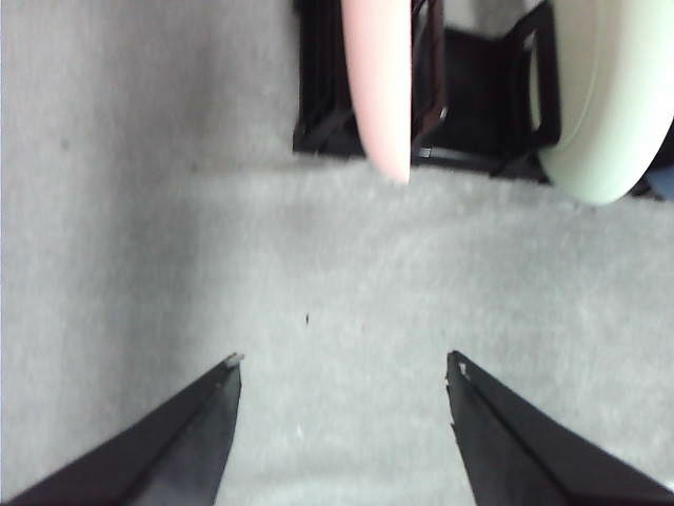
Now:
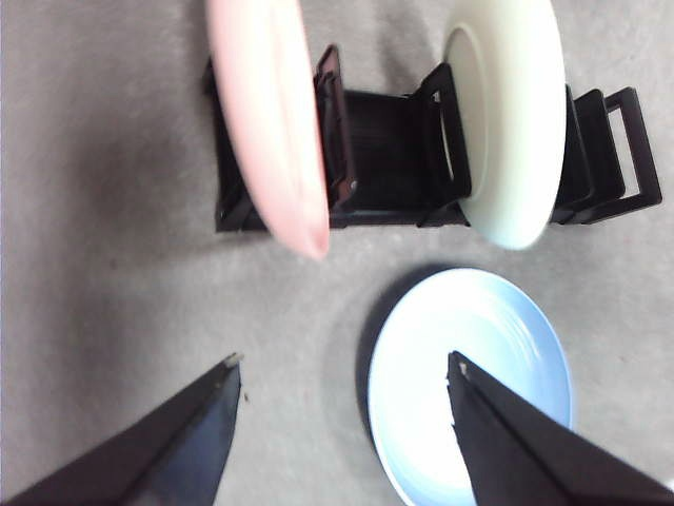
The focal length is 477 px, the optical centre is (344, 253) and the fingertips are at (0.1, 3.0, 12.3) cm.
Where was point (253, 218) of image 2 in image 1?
[332, 142]
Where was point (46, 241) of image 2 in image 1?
[133, 135]
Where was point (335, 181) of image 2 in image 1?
[418, 113]
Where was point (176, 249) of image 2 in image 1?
[255, 162]
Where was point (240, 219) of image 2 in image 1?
[319, 141]
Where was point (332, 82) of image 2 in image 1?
[430, 5]
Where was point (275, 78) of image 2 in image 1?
out of view
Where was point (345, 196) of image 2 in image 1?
[429, 128]
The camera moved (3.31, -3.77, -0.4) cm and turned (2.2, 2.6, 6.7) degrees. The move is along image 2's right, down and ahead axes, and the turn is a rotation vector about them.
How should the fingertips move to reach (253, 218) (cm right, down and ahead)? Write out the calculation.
In image 1: (332, 142)
Lens distortion: small
With the camera's turn undone = (332, 142) rotated by (-2.2, -2.6, -6.7) degrees = (299, 164)
Disparity in y = 164 - 218 = -54 px
Pixels from centre = 164 - 253 = -89 px
Depth = (focal length * move down - pixels from centre * move ahead) / disparity = (477 * (-3.77) - (-89) * (-0.4)) / (-54) = (-1798.29 - 35.6) / (-54) = -1833.89 / (-54) = 34.0 cm
Right of the camera = (x - centre x) * depth / focal length = (253 - 344) * 34.0 / 477 = -6.5 cm
Down from the camera = (y - centre y) * depth / focal length = (218 - 253) * 34.0 / 477 = -2.5 cm
Offset = (right, down, depth) - fingertips = (-6.5, -2.5, 34.0) - (0.1, 3.0, 12.3) = (-6.6, -5.5, 21.7) cm
Would closing now pinch that exact spot? no
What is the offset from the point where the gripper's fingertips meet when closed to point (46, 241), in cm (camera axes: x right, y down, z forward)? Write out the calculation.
In image 1: (133, 135)
Lens distortion: small
With the camera's turn undone = (133, 135) rotated by (-2.2, -2.6, -6.7) degrees = (97, 179)
Disparity in y = 179 - 241 = -62 px
Pixels from centre = 179 - 253 = -74 px
Depth = (focal length * move down - pixels from centre * move ahead) / disparity = (477 * (-3.77) - (-74) * (-0.4)) / (-62) = (-1798.29 - 29.6) / (-62) = -1827.89 / (-62) = 29.5 cm
Right of the camera = (x - centre x) * depth / focal length = (46 - 344) * 29.5 / 477 = -18.4 cm
Down from the camera = (y - centre y) * depth / focal length = (241 - 253) * 29.5 / 477 = -0.7 cm
Offset = (right, down, depth) - fingertips = (-18.4, -0.7, 29.5) - (0.1, 3.0, 12.3) = (-18.5, -3.7, 17.2) cm
Would closing now pinch that exact spot? no
